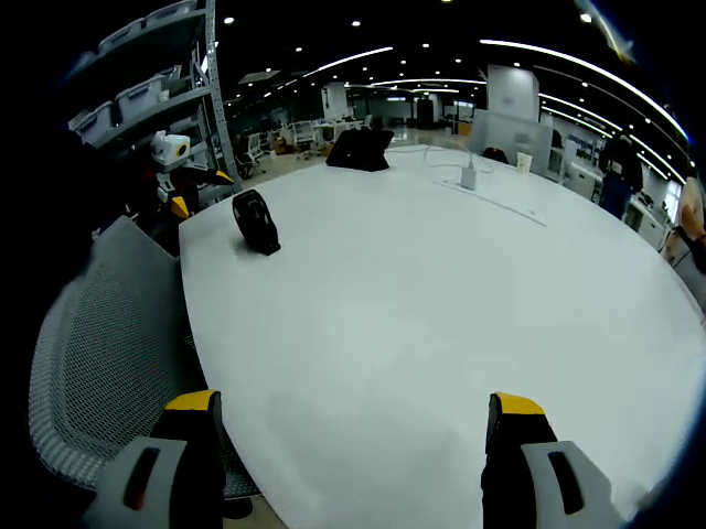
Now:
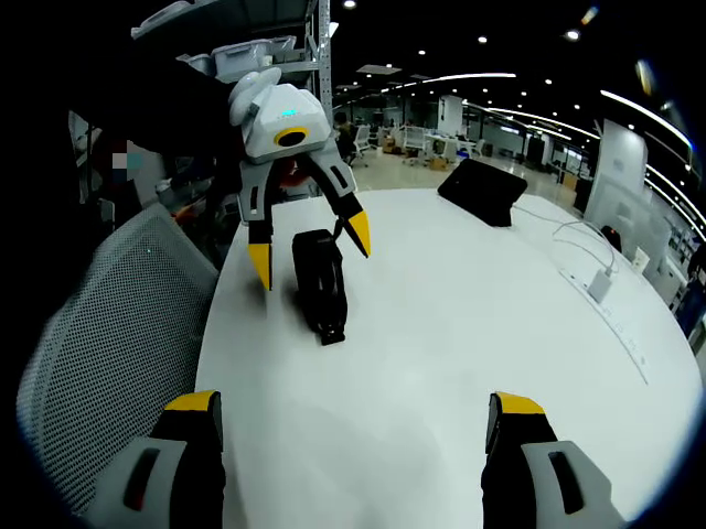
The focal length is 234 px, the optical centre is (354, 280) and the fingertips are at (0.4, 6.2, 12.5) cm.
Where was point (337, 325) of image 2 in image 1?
[273, 242]
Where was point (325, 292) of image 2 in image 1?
[261, 220]
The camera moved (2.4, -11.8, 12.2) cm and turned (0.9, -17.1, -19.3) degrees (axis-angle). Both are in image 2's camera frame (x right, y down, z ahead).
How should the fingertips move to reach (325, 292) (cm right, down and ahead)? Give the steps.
Same point in image 1: (261, 220)
Lens distortion: too large to triangulate
Depth: about 21.9 cm
Right of the camera = (x - centre x) * depth / focal length = (325 - 354) * 21.9 / 234 = -2.7 cm
Down from the camera = (y - centre y) * depth / focal length = (292 - 280) * 21.9 / 234 = 1.1 cm
From the fingertips = (right, down, depth) - fingertips = (-2.7, 1.1, 21.9) - (0.4, 6.2, 12.5) = (-3.1, -5.1, 9.4) cm
Between the fingers? no
